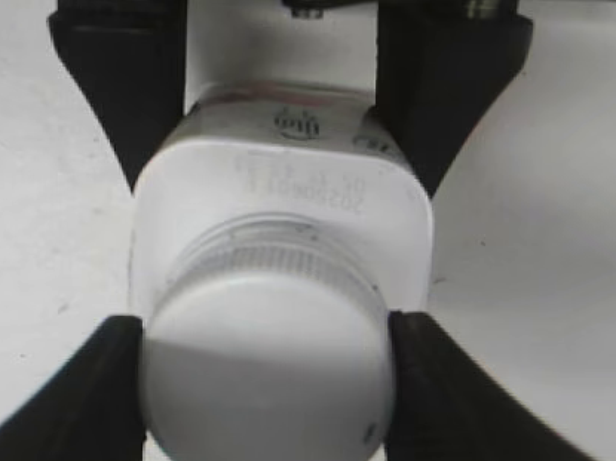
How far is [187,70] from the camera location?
8.78 inches

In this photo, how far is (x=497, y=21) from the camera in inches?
5.96

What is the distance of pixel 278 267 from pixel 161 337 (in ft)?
0.066

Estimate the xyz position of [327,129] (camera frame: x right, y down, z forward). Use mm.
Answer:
(4, -20, 147)

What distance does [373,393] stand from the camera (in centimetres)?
10.9

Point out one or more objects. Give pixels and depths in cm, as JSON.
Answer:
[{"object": "bottle", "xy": [287, 180], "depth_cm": 13.2}, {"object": "cap", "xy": [264, 387], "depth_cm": 10.8}]

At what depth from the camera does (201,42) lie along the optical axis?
22.2 centimetres

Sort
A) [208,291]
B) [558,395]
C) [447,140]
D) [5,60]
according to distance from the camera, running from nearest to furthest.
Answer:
[208,291], [447,140], [5,60], [558,395]

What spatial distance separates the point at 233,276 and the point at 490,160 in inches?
5.82

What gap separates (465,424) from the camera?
3.38 inches

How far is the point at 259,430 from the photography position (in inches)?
4.34

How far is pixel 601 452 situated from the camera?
0.828 feet

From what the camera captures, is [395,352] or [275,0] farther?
[275,0]

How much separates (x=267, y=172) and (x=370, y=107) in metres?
0.061

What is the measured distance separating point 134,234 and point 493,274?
0.140 metres

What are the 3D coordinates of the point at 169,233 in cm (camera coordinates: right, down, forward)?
(-2.5, 0.1, 13.2)

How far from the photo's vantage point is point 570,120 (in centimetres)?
23.2

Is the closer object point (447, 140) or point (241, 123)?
point (241, 123)
